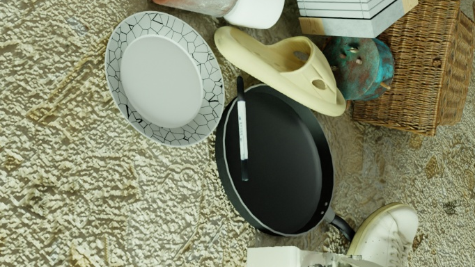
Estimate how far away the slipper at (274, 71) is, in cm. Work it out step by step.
Edge pixels: (215, 31), (346, 105)
Real span across the line of sight ≈ 23.2 cm
Span in pixels = sqrt((346 - 215)^2 + (105 - 31)^2) = 150 px
Focal length ≈ 640 px
Depth = focal length * real span / span in pixels = 640 * 23.2 / 150 = 99.0 cm
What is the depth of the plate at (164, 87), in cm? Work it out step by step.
Edge pixels: (164, 12), (164, 144)
Real span across the line of sight ≈ 17.6 cm
Span in pixels = 144 - 12 = 132 px
Depth = focal length * real span / span in pixels = 640 * 17.6 / 132 = 85.3 cm
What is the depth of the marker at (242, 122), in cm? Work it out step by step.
Edge pixels: (239, 75), (246, 181)
Real span across the line of sight ≈ 14.6 cm
Span in pixels = sqrt((246 - 239)^2 + (181 - 75)^2) = 106 px
Depth = focal length * real span / span in pixels = 640 * 14.6 / 106 = 88.2 cm
